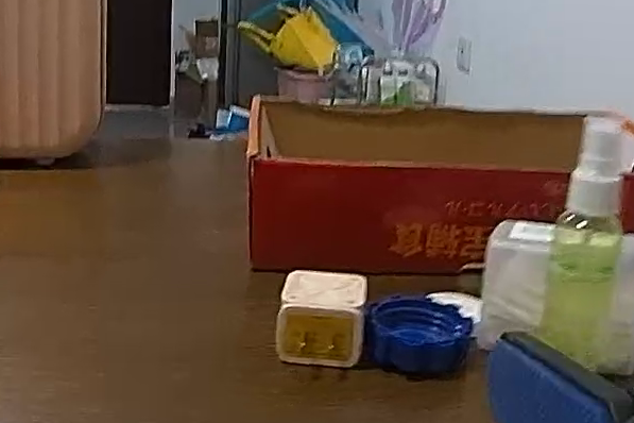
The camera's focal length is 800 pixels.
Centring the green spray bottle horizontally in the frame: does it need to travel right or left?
left
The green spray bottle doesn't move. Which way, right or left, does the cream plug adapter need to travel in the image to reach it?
right
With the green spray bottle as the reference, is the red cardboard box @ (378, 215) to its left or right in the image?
left
